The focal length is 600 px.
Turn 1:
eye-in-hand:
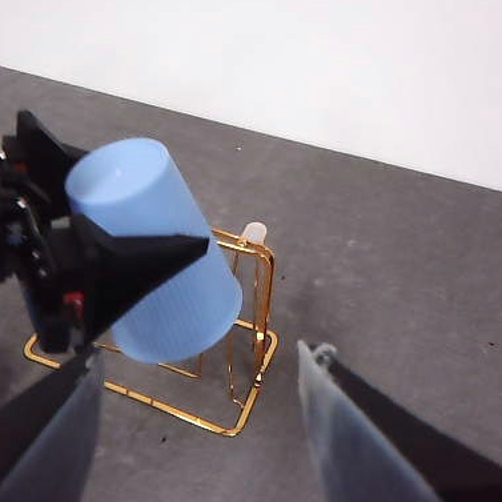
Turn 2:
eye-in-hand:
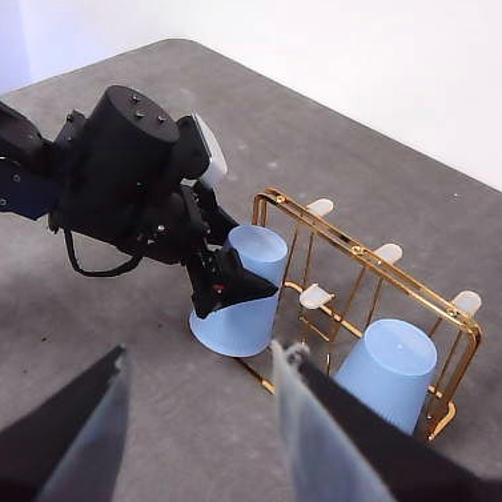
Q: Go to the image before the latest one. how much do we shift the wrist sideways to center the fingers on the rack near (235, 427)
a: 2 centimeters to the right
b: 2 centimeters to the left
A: a
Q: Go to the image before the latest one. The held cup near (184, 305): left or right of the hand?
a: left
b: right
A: a
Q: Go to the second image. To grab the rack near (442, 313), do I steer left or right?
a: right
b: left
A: a
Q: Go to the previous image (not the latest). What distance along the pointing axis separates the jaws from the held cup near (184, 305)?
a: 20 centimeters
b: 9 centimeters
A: a
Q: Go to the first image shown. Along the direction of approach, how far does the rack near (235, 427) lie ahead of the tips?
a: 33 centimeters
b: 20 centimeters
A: a
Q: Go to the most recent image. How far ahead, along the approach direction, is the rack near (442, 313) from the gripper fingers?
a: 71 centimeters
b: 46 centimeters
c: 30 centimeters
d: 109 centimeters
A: c
